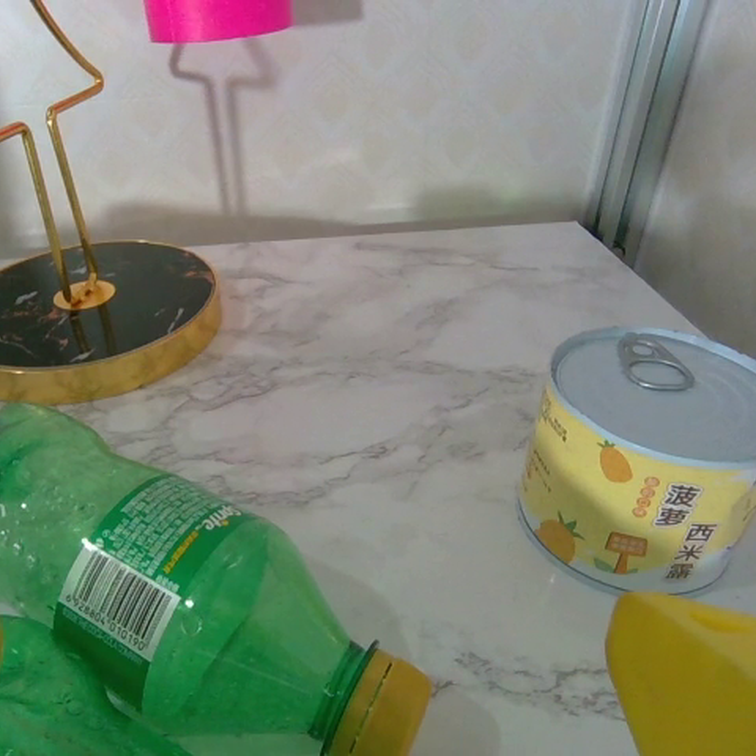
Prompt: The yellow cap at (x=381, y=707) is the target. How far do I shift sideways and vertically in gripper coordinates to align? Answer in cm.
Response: 1.9 cm right, then 6.4 cm down

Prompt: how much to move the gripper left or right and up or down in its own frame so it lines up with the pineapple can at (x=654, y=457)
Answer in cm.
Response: 10.2 cm right, then 2.3 cm down

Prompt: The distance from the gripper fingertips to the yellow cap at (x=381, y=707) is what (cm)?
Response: 7.5 cm

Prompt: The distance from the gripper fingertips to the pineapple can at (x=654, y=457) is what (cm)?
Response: 13.5 cm

